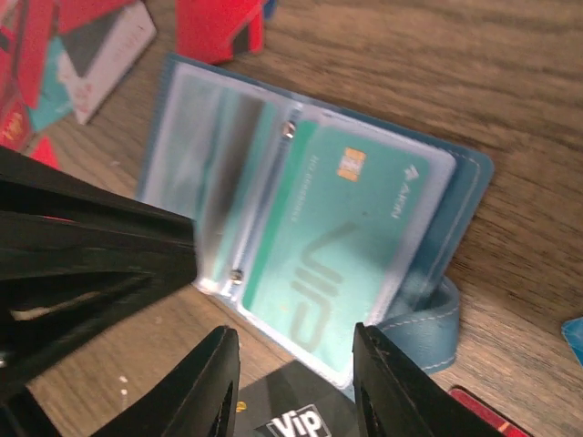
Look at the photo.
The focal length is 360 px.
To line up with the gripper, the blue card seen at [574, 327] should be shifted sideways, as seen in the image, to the left.
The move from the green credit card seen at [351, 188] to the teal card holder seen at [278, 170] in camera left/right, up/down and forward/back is 2.7 centimeters to the left, 0.9 centimeters up and 1.4 centimeters forward.
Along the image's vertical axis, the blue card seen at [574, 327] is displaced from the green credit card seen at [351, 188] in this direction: down.
